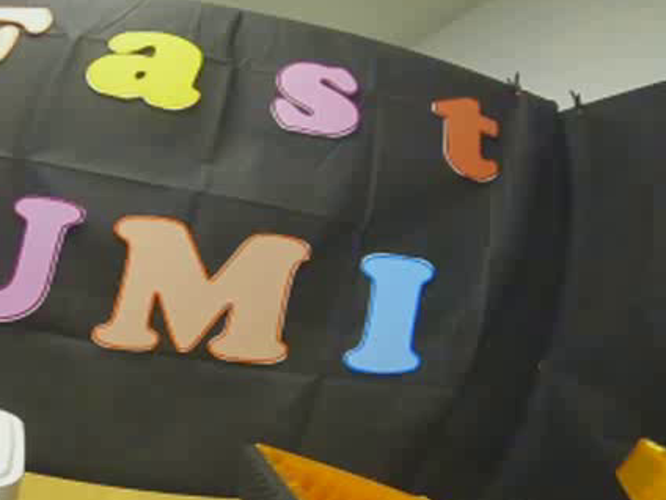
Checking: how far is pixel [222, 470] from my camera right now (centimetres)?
around 80.9 cm

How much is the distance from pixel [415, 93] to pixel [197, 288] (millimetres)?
around 695 mm

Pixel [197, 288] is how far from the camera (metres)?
around 0.819 m

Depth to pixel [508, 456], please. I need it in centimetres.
around 81.6 cm

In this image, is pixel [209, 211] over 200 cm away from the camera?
nope

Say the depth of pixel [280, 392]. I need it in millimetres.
around 861 mm

